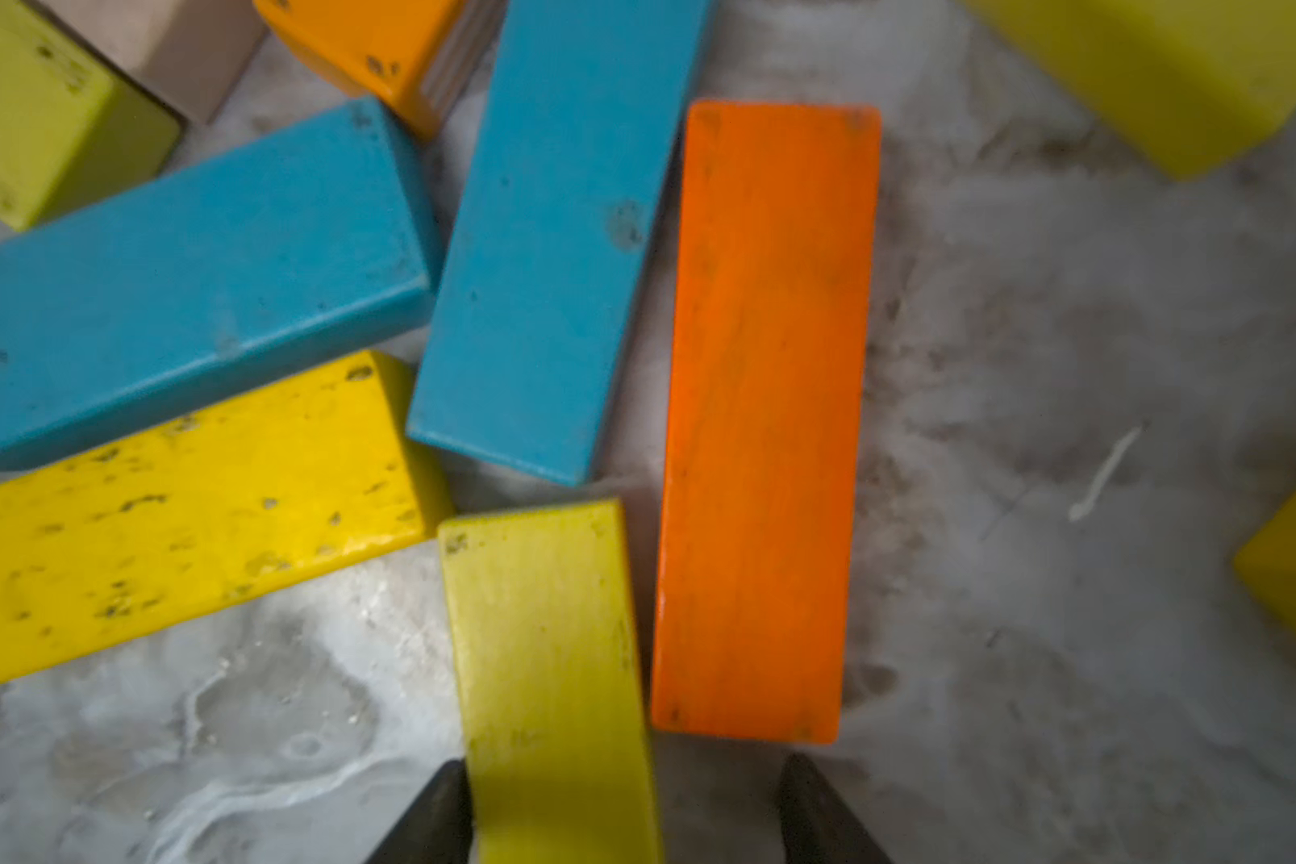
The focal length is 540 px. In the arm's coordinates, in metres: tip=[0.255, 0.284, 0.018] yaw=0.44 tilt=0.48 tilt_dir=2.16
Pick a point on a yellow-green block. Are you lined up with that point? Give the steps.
Yellow-green block: at (560, 711)
Going straight down, the gripper lands at: (631, 790)
Gap right in the picture ≈ -0.011 m
Gap up in the picture ≈ 0.016 m
Picture right, in the arm's axes = (cos(yaw), sin(yaw)) = (cos(0.44), sin(0.44)) = (0.905, 0.426)
Picture up, in the arm's axes = (-sin(yaw), cos(yaw)) = (-0.426, 0.905)
Move = gap right · picture right + gap up · picture up = -0.011 · (0.905, 0.426) + 0.016 · (-0.426, 0.905) = (-0.017, 0.010) m
Goal = tip + move = (0.255, 0.284) + (-0.017, 0.010) = (0.238, 0.294) m
Distance to move = √((-0.017)² + 0.010²) = 0.01972 m
Lined up (within 0.02 m)? 0.01972 < 0.02, so yes
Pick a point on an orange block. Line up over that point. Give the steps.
Orange block: at (764, 419)
Going straight down, the gripper lands at: (631, 790)
Gap right in the picture ≈ 0.021 m
Gap up in the picture ≈ 0.060 m
Picture right, in the arm's axes = (cos(yaw), sin(yaw)) = (cos(0.44), sin(0.44)) = (0.905, 0.426)
Picture up, in the arm's axes = (-sin(yaw), cos(yaw)) = (-0.426, 0.905)
Move = gap right · picture right + gap up · picture up = 0.021 · (0.905, 0.426) + 0.060 · (-0.426, 0.905) = (-0.007, 0.063) m
Goal = tip + move = (0.255, 0.284) + (-0.007, 0.063) = (0.248, 0.347) m
Distance to move = √((-0.007)² + 0.063²) = 0.063 m
Lined up before the move (within 0.02 m)? 0.063 ≥ 0.02, so no
